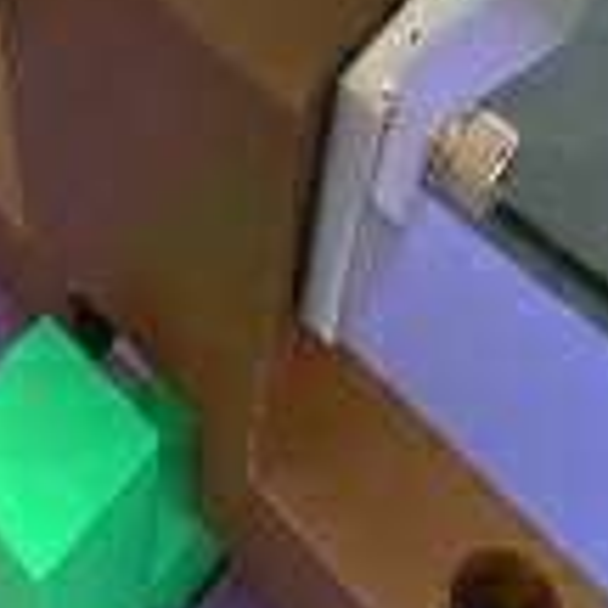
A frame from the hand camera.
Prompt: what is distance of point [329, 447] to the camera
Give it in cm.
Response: Close to 16.9cm.

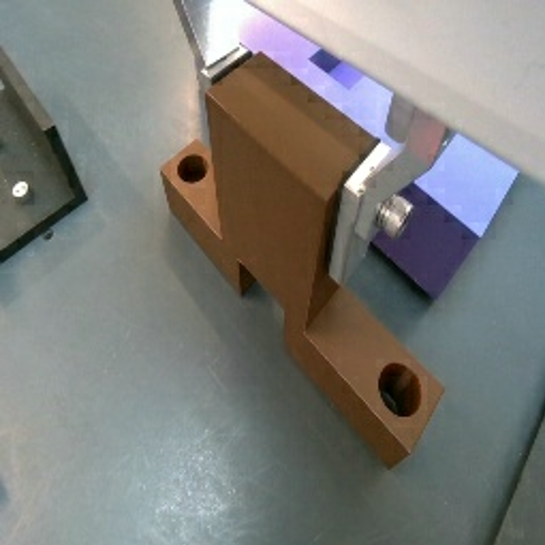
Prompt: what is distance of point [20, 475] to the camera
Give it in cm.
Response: Close to 15.9cm.

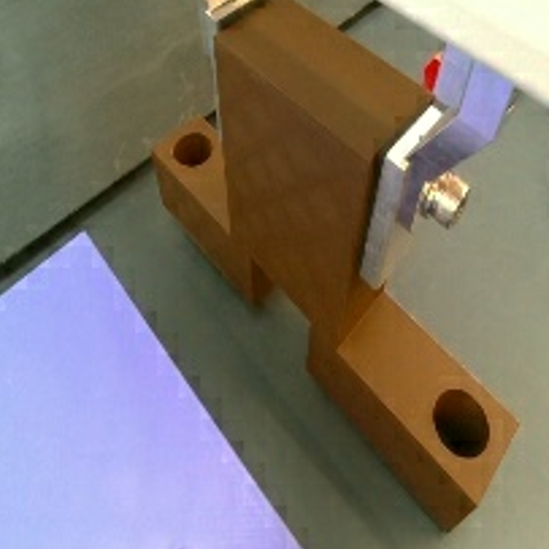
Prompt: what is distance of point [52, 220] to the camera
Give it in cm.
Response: Close to 23.6cm.

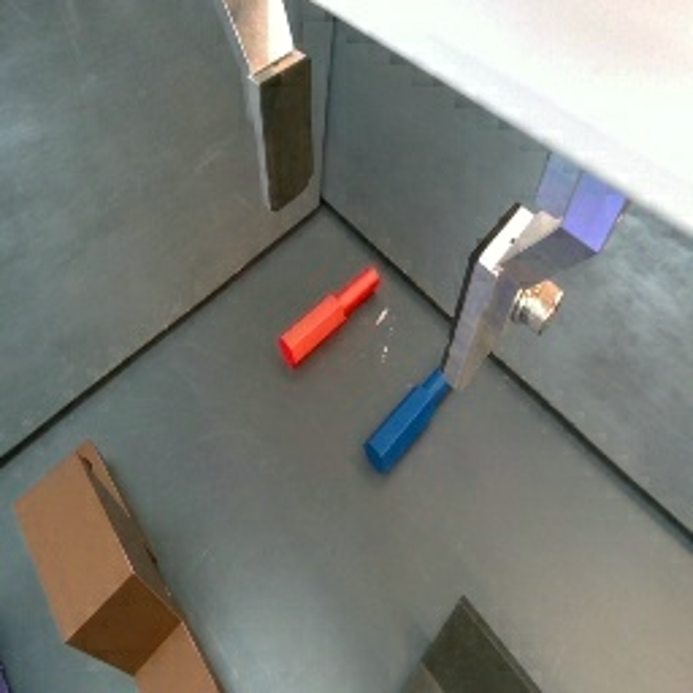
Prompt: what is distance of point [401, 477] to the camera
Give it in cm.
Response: Close to 30.6cm.

